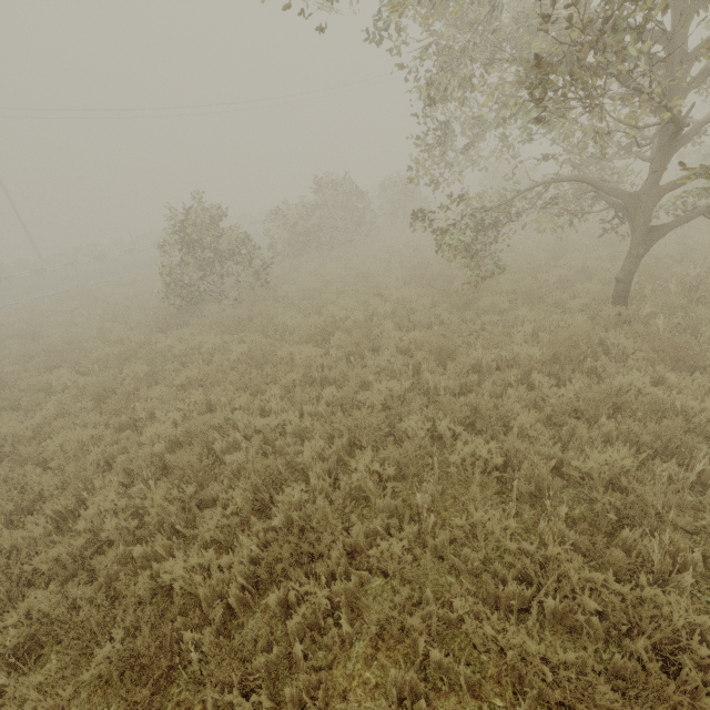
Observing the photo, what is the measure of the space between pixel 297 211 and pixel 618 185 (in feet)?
42.3

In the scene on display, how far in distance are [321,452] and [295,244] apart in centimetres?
1424

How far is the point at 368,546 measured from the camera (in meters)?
4.03

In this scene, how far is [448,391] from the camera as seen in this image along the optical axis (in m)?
6.38

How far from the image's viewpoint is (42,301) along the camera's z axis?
1828cm

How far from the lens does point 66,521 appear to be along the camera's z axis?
5.14 m

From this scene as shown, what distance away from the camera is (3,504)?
4926mm

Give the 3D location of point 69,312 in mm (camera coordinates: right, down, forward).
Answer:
(-12102, -1809, 15039)

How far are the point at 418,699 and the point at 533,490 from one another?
2.32 metres

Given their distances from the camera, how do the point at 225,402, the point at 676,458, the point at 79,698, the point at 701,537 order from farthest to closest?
the point at 225,402
the point at 676,458
the point at 701,537
the point at 79,698

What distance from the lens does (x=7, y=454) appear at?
21.6 feet

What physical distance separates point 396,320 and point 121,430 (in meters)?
6.49

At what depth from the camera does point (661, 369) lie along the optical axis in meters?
5.37

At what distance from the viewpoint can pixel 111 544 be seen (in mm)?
4367

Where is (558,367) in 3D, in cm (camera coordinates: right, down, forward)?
(338, 21, 590)

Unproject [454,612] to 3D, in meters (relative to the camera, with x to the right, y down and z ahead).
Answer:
(0.87, 2.25, 3.10)

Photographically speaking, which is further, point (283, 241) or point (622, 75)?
point (283, 241)

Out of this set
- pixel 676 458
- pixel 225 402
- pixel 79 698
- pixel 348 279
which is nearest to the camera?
pixel 79 698

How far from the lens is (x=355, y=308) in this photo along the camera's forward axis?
1012cm

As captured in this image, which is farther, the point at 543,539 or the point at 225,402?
the point at 225,402

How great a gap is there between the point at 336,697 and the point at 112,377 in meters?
8.45

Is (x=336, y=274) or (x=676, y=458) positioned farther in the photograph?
(x=336, y=274)

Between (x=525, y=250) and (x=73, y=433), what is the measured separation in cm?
1352
